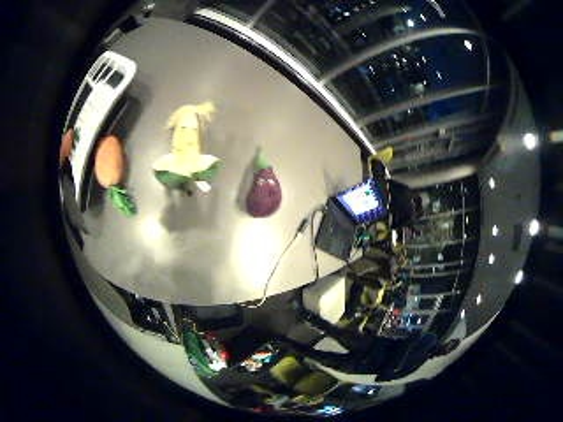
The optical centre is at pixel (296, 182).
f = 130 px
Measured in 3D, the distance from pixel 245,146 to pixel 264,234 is 0.282 m.
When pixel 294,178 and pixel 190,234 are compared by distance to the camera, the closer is pixel 190,234.
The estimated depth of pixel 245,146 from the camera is 0.391 m.
